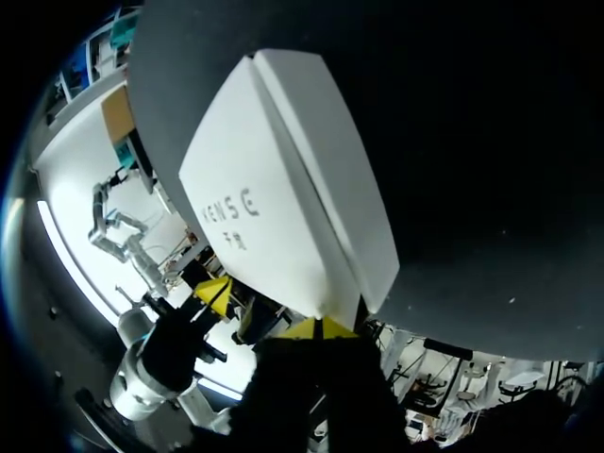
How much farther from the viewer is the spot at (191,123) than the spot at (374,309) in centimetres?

6.0

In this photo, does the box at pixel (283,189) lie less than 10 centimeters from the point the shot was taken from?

yes

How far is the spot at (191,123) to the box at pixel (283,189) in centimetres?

20.6

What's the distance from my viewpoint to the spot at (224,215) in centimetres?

13.2

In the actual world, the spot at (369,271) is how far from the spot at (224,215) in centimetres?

10.6

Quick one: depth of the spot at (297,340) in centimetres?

7.6

